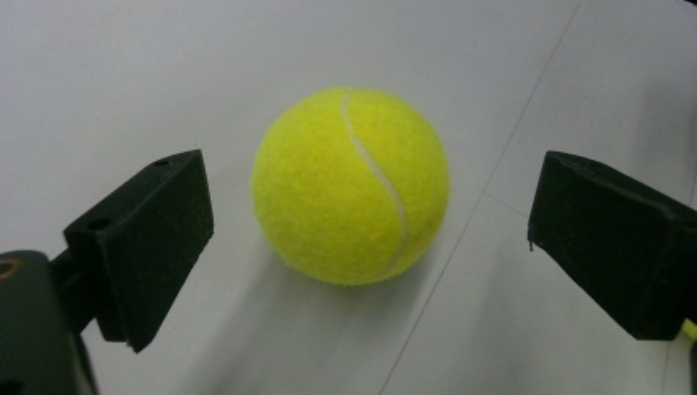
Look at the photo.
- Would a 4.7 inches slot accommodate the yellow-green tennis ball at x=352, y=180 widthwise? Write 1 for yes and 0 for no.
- 1
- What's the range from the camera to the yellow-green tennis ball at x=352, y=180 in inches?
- about 3.6 inches
